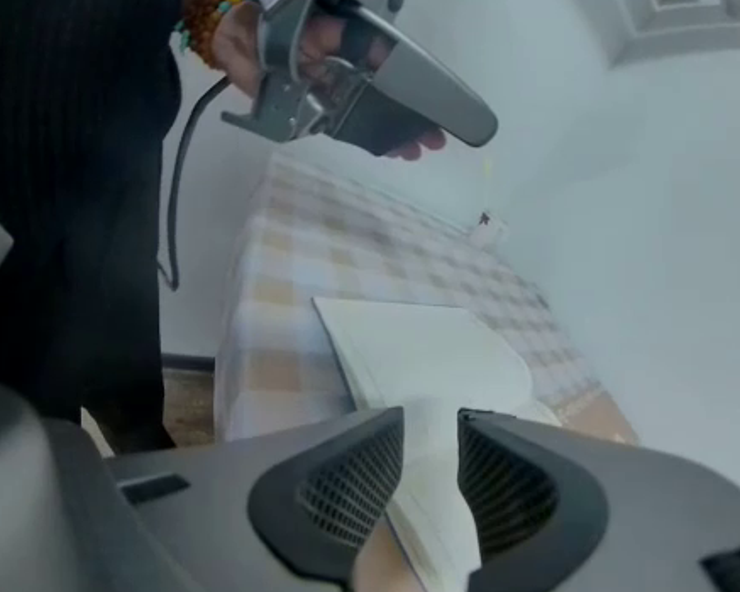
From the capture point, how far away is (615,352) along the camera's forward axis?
0.376m

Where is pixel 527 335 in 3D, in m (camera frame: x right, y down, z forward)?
(0.265, 0.072, 0.378)

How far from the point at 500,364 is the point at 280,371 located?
0.250 meters

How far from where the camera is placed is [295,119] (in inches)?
5.85

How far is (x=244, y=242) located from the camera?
0.246 metres

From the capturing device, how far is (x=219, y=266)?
0.642m

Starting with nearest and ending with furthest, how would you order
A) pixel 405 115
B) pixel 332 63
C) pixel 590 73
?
pixel 332 63
pixel 405 115
pixel 590 73

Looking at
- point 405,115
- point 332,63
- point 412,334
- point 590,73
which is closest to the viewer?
point 332,63

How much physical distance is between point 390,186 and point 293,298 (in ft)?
1.501

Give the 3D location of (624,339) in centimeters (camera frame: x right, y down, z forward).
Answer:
(51.7, 9.9, 36.3)

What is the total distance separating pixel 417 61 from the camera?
10.1 cm

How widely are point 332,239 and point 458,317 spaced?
18.7cm

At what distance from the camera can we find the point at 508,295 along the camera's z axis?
467 mm

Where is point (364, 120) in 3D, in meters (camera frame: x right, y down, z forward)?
(-0.009, -0.131, 0.171)

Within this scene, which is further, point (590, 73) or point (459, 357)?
point (590, 73)

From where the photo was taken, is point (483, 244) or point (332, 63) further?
point (483, 244)

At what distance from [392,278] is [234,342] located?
0.631 ft

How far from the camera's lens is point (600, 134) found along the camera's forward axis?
421mm

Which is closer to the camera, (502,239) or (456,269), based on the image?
(456,269)

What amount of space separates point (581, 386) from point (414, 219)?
0.466m

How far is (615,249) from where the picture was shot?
1.293 feet

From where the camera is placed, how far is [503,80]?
0.422m

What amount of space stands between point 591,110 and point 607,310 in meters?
0.575
